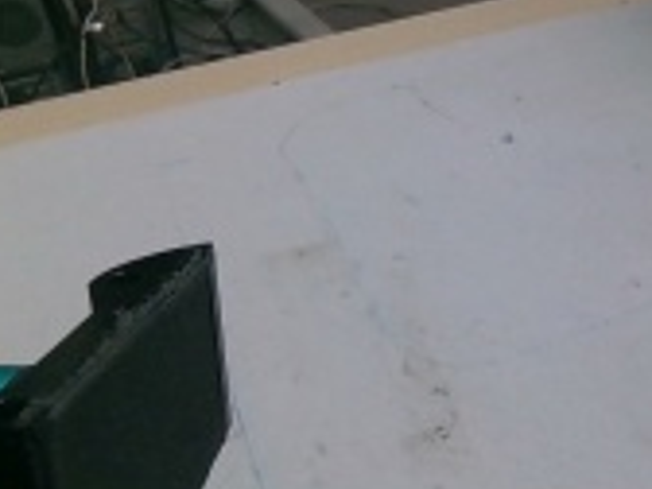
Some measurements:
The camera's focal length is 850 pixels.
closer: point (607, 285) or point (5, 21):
point (607, 285)
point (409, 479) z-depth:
24.7 centimeters
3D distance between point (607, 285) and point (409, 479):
10.5 centimeters
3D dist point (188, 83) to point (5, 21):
107.5 centimeters
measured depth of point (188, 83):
45.3 centimeters
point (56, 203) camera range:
37.5 centimeters
